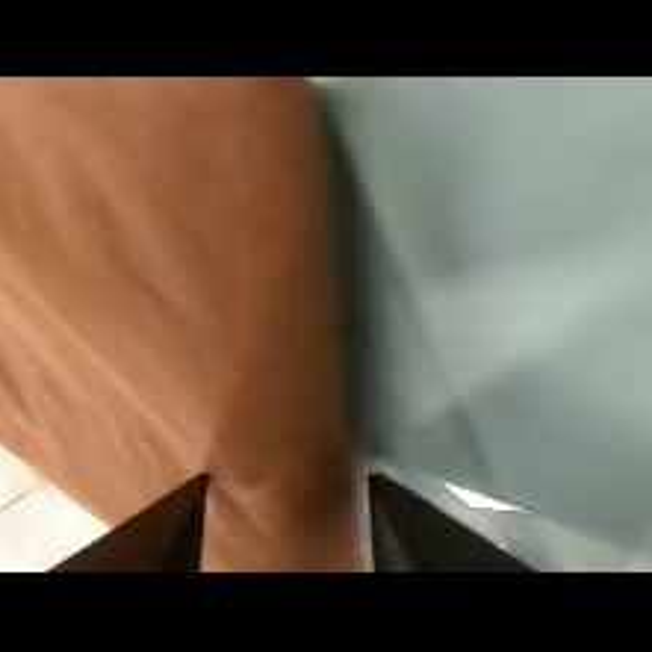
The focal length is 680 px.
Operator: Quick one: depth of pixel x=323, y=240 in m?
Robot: 0.144 meters
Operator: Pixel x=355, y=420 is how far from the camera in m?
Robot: 0.168 meters
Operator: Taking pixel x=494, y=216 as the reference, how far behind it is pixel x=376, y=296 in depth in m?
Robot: 0.028 meters
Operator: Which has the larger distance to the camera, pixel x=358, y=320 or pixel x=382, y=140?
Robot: pixel x=358, y=320
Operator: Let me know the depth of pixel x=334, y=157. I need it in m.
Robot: 0.133 meters
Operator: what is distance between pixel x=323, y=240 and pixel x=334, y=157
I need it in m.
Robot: 0.018 meters
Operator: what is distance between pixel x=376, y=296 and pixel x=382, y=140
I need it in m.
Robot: 0.033 meters
